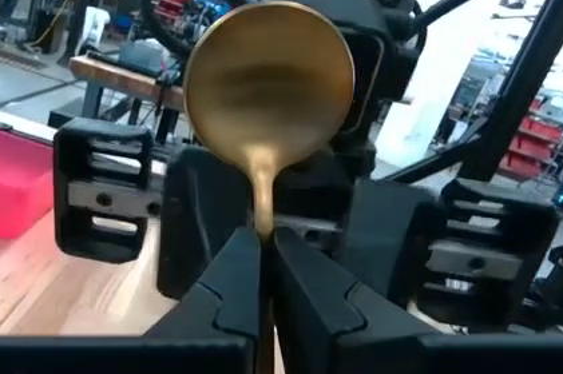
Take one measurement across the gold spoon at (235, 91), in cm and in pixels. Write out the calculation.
True size ≈ 4.2 cm
Opposite edges: (188, 61), (321, 146)
Apparent size = √((321 - 188)² + (146 - 61)²) = 158 px
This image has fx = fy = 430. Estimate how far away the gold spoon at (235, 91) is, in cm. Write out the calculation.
Distance from the camera = focal length × true size / apparent size = 430 × 4.2 / 158 = 11.4 cm
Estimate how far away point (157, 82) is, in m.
1.698
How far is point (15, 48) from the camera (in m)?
5.143
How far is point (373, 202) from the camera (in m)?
0.157
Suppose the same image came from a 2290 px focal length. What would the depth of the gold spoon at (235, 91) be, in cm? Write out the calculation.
Distance from the camera = focal length × true size / apparent size = 2290 × 4.2 / 158 = 60.9 cm
